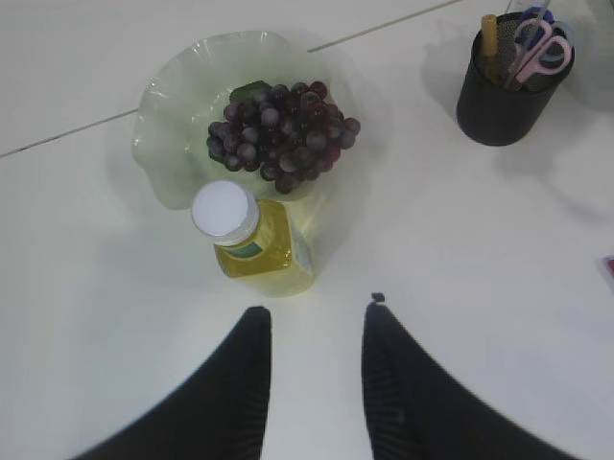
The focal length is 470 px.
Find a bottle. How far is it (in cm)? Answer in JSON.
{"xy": [250, 236], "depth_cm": 31.6}
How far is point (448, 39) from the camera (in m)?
0.542
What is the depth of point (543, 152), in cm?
48.3
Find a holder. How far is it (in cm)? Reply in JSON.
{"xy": [508, 87], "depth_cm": 43.7}
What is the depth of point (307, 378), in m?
0.452
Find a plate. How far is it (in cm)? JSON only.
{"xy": [158, 106], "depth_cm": 52.4}
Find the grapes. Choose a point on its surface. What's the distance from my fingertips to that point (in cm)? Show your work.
Where the fingertips would meet: pixel (318, 354), depth ~ 12.0 cm
Grapes: pixel (277, 139), depth ~ 46.4 cm
Forward = object depth - fingertip depth = 46.4 - 12.0 = 34.4 cm
Right of the fingertips ~ -3.3 cm
Down from the fingertips ~ -11.0 cm
Distance = sqrt(forward**2 + right**2 + down**2) = sqrt(34.4**2 + (-3.3)**2 + (-11.0)**2) = 36.3 cm
